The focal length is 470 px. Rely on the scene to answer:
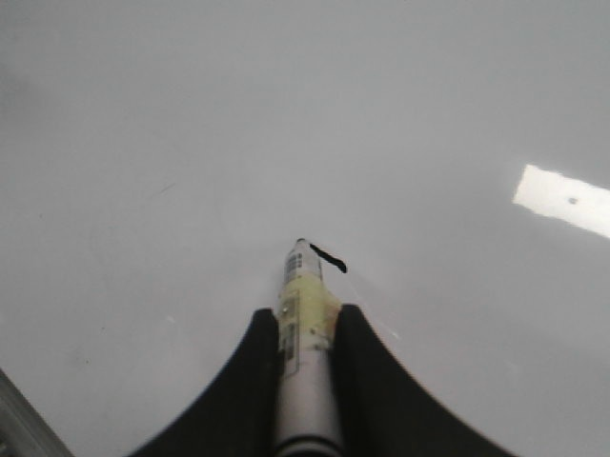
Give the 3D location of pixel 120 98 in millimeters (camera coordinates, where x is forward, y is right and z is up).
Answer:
(280, -112, 72)

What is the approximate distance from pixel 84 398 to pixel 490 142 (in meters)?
0.22

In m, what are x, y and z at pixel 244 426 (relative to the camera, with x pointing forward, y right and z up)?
(0.068, -0.009, -0.030)

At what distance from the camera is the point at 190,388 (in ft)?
0.70

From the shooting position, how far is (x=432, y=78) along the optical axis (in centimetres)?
22.2

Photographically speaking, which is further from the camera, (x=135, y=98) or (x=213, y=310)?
(x=135, y=98)

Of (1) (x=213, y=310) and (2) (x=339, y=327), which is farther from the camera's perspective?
(1) (x=213, y=310)

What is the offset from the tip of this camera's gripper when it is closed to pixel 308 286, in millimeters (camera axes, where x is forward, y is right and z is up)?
(35, -1, 10)

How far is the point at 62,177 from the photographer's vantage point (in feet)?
0.90

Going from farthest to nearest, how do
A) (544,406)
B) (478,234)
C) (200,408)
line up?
(478,234)
(544,406)
(200,408)

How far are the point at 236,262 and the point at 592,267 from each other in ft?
0.49

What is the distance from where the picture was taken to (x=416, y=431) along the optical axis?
66 mm

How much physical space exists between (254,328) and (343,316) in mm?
21

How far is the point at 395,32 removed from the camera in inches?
9.28

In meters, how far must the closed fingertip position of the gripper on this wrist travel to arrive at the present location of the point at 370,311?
0.09

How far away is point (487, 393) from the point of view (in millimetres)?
178

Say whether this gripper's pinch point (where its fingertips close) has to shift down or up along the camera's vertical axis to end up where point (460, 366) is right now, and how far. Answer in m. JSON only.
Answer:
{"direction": "down", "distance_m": 0.026}

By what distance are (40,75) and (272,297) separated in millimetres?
227

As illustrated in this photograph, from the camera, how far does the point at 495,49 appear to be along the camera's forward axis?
8.50 inches

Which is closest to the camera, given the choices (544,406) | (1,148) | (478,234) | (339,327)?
(339,327)

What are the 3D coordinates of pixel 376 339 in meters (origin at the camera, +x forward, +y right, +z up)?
(0.098, 0.014, -0.025)

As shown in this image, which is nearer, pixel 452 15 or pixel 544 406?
pixel 544 406

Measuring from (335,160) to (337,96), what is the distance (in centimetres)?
3.5

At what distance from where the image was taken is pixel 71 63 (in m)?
0.30

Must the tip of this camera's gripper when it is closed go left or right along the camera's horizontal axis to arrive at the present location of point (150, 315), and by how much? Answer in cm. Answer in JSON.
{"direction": "left", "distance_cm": 7.9}

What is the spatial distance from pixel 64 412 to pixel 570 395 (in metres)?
0.22

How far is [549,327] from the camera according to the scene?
0.18 metres
